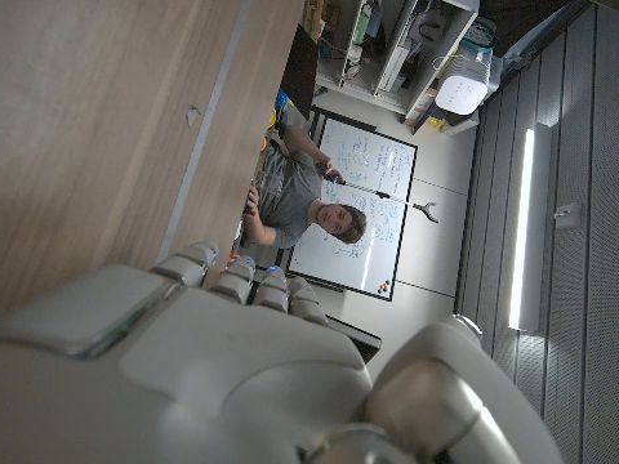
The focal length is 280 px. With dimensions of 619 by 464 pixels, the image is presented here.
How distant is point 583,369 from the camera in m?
1.258

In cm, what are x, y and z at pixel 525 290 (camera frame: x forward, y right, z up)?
(159.3, 127.1, -31.9)

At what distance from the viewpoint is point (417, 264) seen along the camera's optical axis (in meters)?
2.370

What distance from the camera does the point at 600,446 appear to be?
111.4 cm

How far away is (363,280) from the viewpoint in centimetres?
205.9

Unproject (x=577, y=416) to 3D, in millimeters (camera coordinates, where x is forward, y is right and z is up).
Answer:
(1227, 1240, -792)

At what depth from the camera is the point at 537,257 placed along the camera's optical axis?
1.625m

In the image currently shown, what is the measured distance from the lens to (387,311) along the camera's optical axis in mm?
2287

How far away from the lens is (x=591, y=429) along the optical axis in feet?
3.802

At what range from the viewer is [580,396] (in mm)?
1237

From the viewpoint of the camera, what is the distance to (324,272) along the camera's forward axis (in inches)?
80.72
